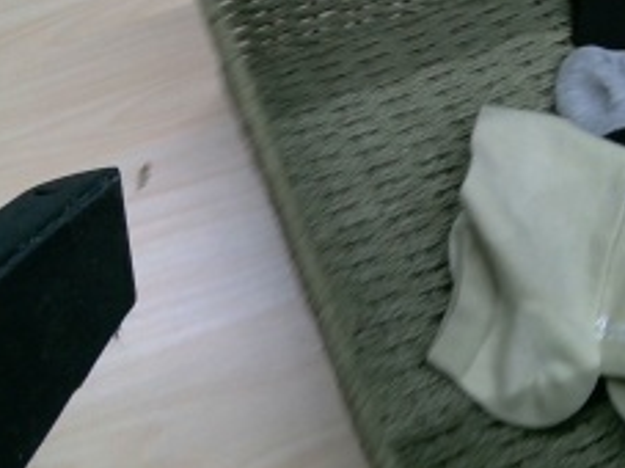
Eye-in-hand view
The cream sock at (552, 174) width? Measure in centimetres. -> 6.8 centimetres
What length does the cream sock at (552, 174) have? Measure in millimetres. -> Best guess, 140 millimetres.
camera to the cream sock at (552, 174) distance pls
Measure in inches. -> Maybe 10.9 inches.
